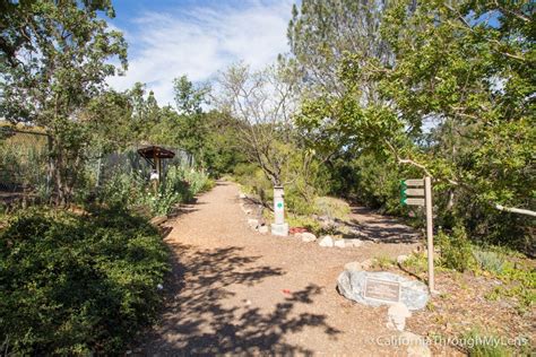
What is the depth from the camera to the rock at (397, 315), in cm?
348.4
